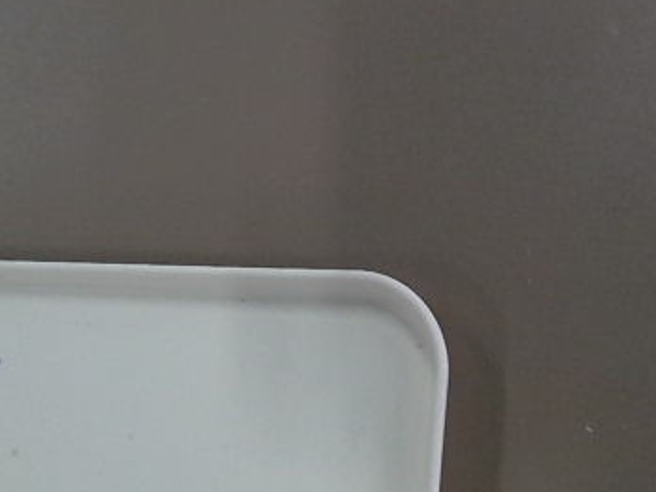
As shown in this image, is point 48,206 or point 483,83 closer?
point 483,83

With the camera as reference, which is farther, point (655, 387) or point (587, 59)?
point (587, 59)

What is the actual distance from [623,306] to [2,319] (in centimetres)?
24.8

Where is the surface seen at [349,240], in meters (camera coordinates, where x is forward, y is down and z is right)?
(0.320, -0.002, 0.008)

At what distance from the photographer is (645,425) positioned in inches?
10.50

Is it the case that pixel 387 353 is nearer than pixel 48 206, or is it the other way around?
pixel 387 353

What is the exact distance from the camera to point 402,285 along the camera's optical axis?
0.297 metres

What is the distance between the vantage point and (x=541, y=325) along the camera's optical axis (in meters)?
0.286

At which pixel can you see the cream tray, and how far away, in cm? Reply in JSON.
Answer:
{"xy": [72, 474], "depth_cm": 33.9}

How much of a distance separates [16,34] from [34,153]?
2.30 inches

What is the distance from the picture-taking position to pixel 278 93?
0.347 meters

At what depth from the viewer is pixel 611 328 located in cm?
27.8

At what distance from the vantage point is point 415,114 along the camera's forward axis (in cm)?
32.3

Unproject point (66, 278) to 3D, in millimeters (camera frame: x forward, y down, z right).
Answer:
(357, 13, -104)

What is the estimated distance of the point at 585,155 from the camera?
0.295 m

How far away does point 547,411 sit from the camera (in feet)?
0.915

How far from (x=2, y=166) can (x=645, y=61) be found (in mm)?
266

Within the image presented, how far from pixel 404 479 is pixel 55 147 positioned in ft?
0.677
